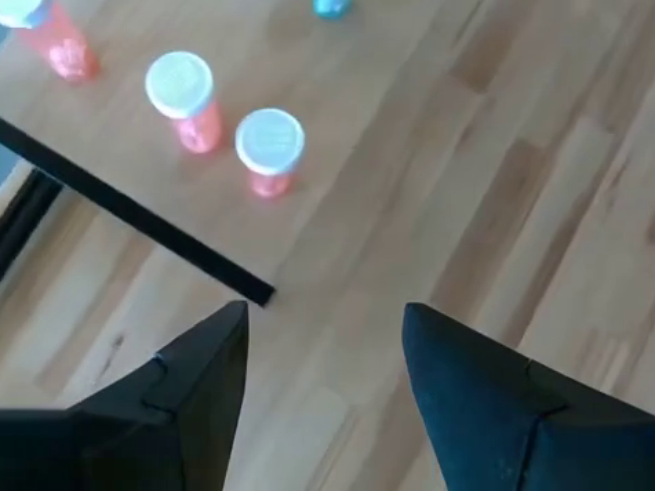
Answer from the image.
How wide does the hand have to open to take the pink medicine bottle at pixel <178, 82>, in centimetres?
2.3 cm
How wide does the hand have to open to take the white cap at pixel <270, 138>, in centimetres?
2.7 cm
The pink medicine bottle at pixel <178, 82> to the white cap at pixel <270, 138>, how far, in centimetres?
4.4 cm
